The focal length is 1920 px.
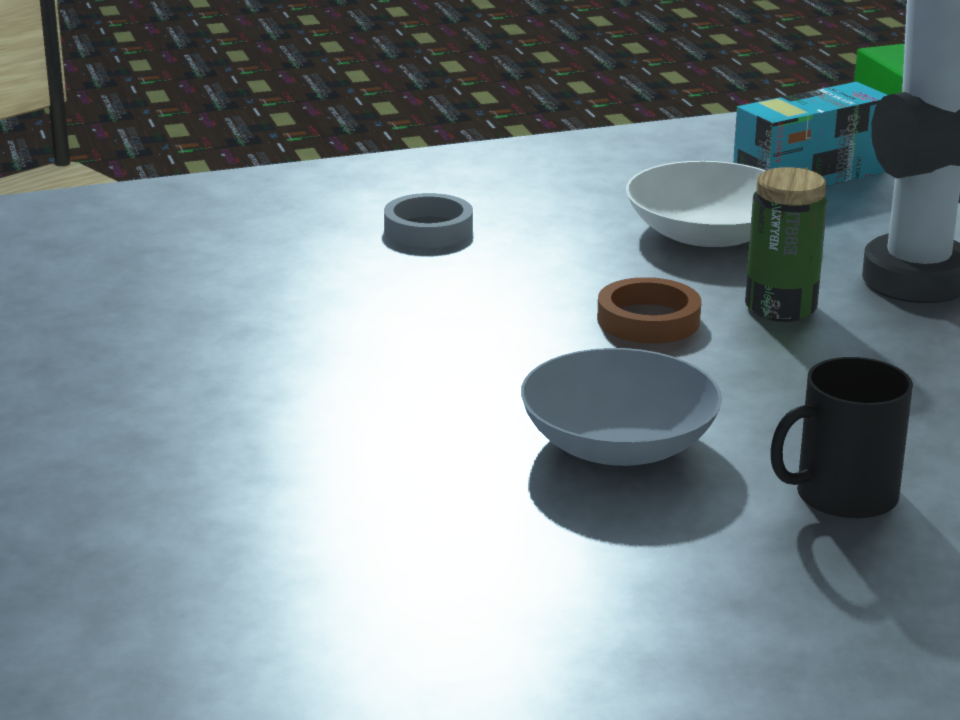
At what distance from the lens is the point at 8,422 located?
169.8cm

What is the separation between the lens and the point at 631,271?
6.545 feet

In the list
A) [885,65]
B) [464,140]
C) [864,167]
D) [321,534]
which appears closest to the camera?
[321,534]

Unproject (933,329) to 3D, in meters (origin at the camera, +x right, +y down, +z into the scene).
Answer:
(0.444, -0.030, 1.875)

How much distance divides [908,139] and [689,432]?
458 millimetres

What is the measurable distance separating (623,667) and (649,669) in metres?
0.019

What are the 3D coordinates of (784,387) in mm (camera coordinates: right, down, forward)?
(280, 25, 1765)

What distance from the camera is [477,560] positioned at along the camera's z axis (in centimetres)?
150.2

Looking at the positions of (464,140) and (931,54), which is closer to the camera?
(931,54)

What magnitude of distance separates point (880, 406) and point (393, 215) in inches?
28.01

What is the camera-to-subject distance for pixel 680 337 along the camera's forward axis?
72.87 inches

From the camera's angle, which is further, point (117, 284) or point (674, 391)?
point (117, 284)

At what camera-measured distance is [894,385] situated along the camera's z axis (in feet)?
5.170

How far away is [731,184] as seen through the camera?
7.023ft

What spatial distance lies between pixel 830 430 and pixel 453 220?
63.7 centimetres

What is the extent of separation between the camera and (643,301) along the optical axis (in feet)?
6.306

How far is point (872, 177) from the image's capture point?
2236 mm
